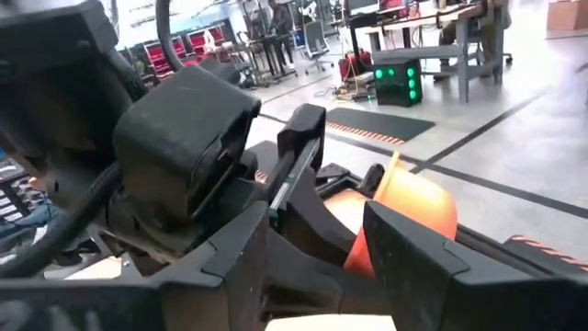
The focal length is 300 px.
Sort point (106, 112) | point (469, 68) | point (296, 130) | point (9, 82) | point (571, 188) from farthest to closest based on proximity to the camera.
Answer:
point (469, 68), point (571, 188), point (296, 130), point (106, 112), point (9, 82)

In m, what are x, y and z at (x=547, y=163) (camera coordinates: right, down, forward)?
(1.573, -0.007, 1.844)

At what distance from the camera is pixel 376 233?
0.323 ft

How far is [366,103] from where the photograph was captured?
3.860 meters

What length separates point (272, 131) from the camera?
3668 millimetres

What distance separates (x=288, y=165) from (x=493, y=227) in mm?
1705

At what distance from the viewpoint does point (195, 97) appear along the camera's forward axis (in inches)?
4.51

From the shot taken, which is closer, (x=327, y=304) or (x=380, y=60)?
(x=327, y=304)

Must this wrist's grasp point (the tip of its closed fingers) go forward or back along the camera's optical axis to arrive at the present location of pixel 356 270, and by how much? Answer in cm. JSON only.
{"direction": "forward", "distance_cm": 2.7}

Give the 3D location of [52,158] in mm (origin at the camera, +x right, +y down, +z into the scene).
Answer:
(-121, -3, 148)

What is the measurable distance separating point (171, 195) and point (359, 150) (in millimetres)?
2683

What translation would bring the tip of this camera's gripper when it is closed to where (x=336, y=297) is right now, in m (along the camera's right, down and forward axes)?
(0.008, 0.040, 0.021)

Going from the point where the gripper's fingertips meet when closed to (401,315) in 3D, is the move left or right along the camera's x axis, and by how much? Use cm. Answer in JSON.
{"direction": "right", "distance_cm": 1.9}

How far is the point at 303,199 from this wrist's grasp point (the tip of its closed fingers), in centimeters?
4.4

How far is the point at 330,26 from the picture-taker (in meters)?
5.687

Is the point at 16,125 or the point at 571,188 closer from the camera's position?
the point at 16,125

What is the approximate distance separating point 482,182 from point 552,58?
9.220 ft

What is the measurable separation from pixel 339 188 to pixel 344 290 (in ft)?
1.471

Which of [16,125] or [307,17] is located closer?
[16,125]

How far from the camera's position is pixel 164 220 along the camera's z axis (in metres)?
0.139

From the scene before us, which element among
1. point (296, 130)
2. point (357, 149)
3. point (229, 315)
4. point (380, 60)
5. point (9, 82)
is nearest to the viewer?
point (229, 315)

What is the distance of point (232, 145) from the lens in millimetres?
127

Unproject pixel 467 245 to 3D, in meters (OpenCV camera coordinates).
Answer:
(0.218, 0.103, 0.375)

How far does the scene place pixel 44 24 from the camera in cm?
11.2

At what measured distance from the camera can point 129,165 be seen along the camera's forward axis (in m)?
0.115

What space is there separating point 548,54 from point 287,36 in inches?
157.64

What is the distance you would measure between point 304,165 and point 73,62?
116 mm
